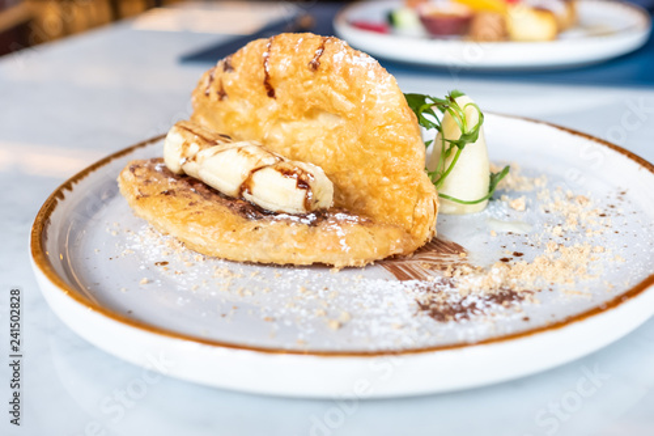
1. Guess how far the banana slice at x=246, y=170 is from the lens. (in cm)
Around 39.3 cm
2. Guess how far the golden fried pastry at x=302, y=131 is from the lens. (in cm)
Around 41.9 cm
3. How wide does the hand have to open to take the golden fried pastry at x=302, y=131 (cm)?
Around 11.3 cm
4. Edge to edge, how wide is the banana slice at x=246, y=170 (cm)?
Around 2.1 cm
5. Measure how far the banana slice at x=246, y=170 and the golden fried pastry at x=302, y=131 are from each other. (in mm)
Around 37 mm
